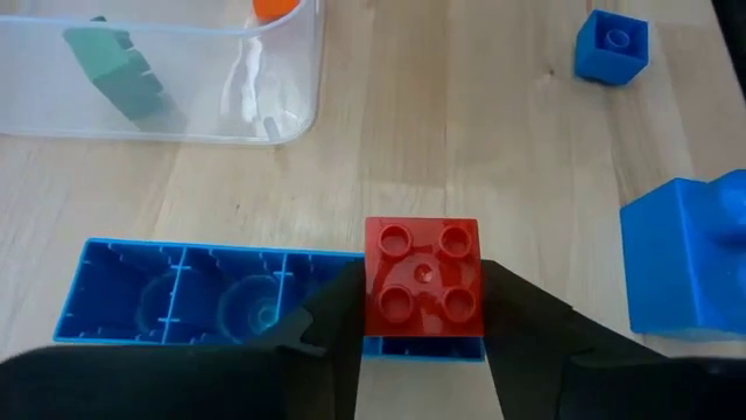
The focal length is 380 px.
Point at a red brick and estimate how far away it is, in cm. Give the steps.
Location: (422, 284)
Edge pixels: (424, 218), (424, 336)
Size in the image = 336 - 218 = 118 px
True size ≈ 3.1 cm
Distance from the camera = focal length × true size / size in the image = 380 × 3.1 / 118 = 10.0 cm
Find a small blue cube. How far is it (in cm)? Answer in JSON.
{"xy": [612, 48], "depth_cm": 21.3}
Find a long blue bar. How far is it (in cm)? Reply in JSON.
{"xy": [211, 293], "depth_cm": 13.3}
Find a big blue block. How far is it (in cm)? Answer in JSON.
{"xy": [688, 268], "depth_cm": 14.8}
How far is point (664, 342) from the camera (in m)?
0.175
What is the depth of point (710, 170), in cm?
21.1
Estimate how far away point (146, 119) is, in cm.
18.5
